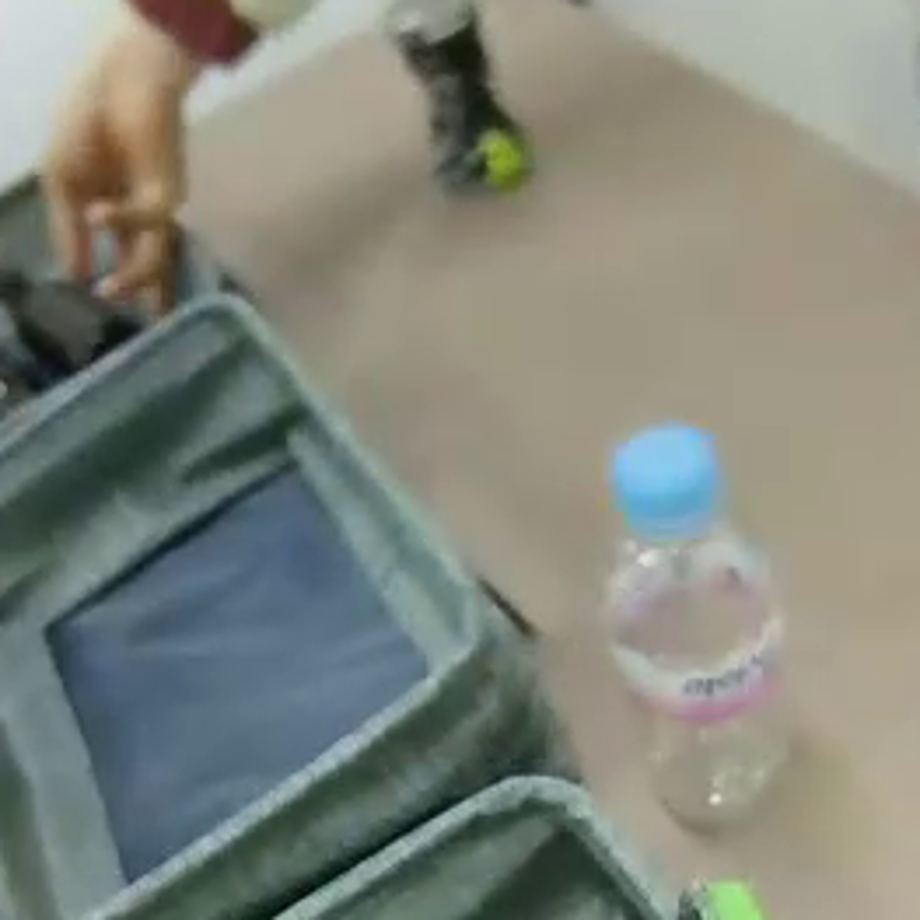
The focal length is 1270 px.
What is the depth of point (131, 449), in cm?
66.7
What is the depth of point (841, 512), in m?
0.52
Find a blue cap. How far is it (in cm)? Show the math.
Position in the image: (662, 466)
Endpoints: (613, 479), (718, 479)
Apparent size = 718 − 613 = 105 px
True size ≈ 3.0 cm
Depth = focal length × true size ÷ apparent size = 1270 × 3.0 ÷ 105 = 36.3 cm
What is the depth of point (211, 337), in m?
0.63
